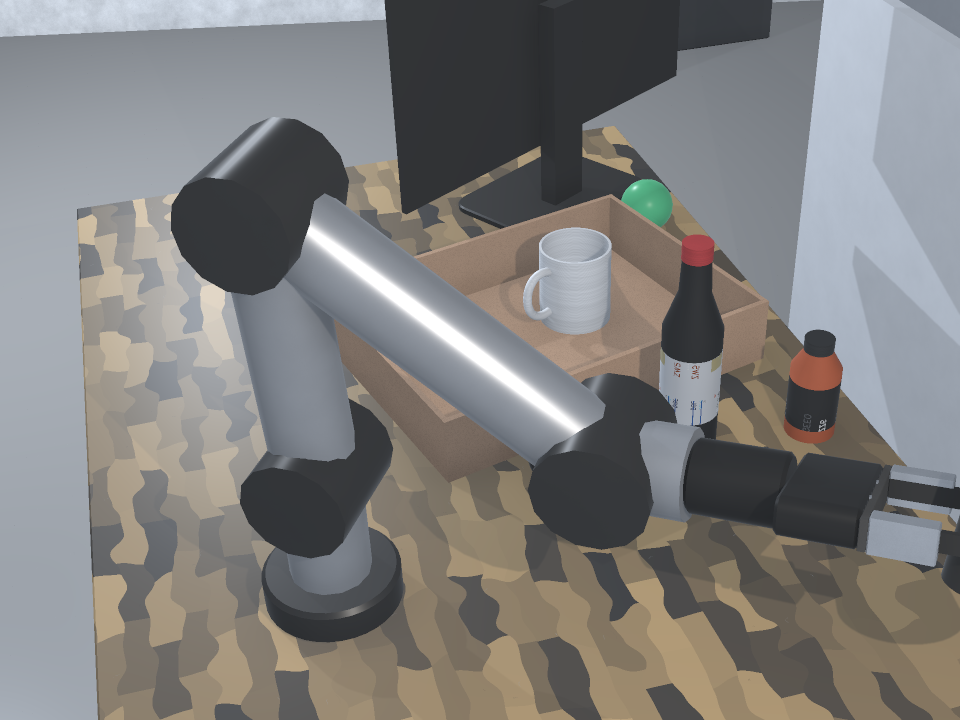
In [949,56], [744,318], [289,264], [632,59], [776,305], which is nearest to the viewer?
[289,264]

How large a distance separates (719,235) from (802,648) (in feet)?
6.756

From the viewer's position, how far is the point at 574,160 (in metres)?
1.765

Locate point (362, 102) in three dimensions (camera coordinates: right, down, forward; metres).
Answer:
(-0.336, -0.737, 3.805)

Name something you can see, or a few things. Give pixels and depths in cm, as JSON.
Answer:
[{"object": "monitor", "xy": [517, 95], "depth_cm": 167.1}, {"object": "mug", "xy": [572, 284], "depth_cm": 149.0}]

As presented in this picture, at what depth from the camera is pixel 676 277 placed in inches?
61.88

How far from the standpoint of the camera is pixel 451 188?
1.644m

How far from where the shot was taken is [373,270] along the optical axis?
0.963 meters

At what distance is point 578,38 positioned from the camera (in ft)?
5.497

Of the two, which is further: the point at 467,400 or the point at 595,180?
the point at 595,180

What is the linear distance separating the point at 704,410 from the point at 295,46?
3158mm

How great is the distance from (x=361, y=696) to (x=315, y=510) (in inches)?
6.46

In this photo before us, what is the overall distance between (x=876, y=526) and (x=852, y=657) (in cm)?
25.8

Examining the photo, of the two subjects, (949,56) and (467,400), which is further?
(949,56)

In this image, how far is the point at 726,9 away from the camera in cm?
399.0

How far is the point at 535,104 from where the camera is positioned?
1.704 m

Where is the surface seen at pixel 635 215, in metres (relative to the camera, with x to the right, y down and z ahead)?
(0.188, -0.175, 1.608)

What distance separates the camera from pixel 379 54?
161.45 inches
